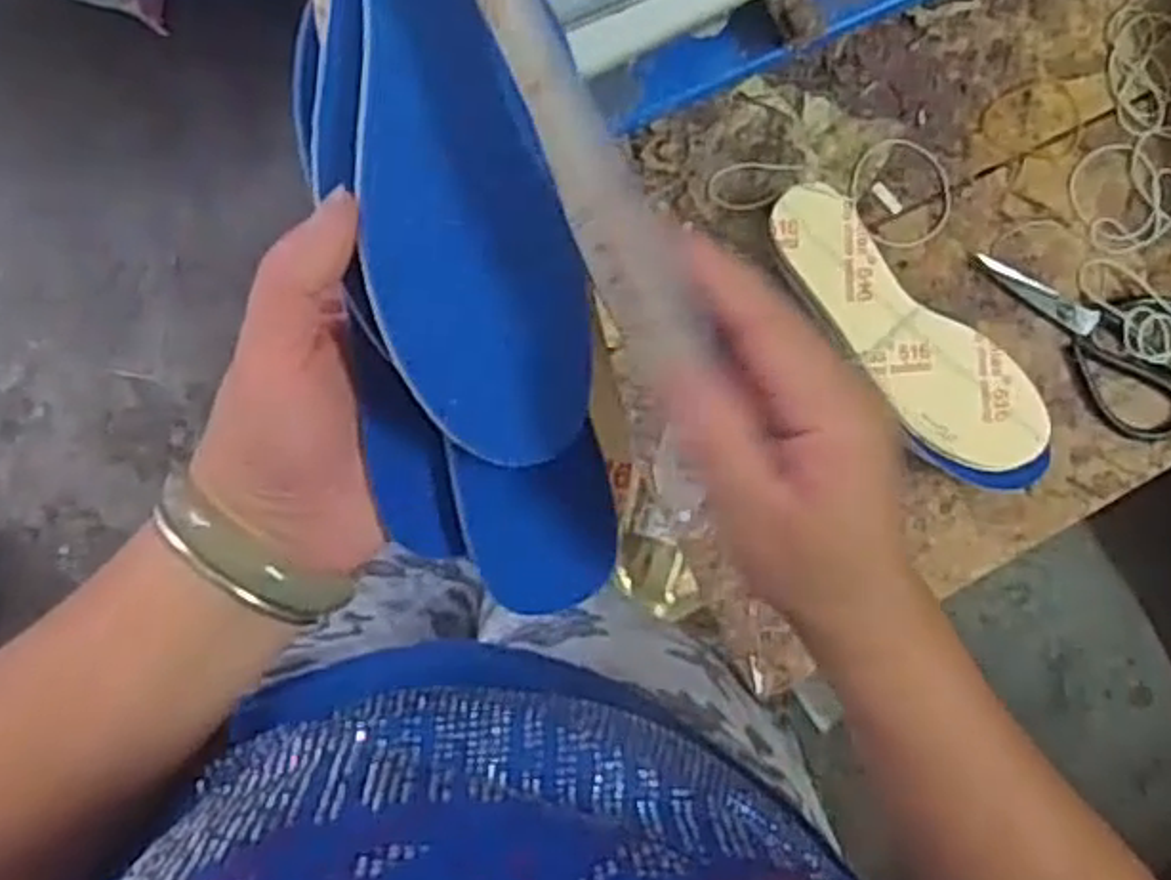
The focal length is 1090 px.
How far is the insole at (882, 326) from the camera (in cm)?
65.9
